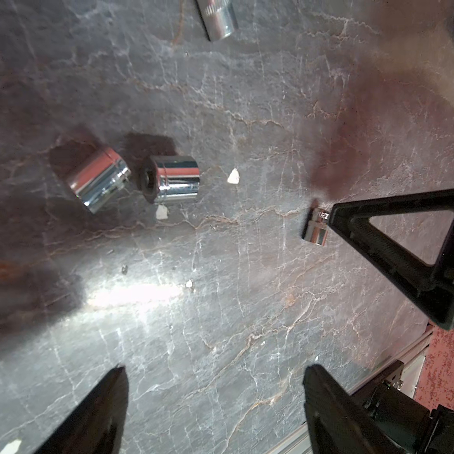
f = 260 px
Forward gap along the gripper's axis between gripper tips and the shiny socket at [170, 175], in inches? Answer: 1.8 inches
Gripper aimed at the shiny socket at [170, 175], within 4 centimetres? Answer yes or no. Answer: no
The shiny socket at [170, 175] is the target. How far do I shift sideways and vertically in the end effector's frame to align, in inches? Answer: left 0.7 inches, then up 2.3 inches
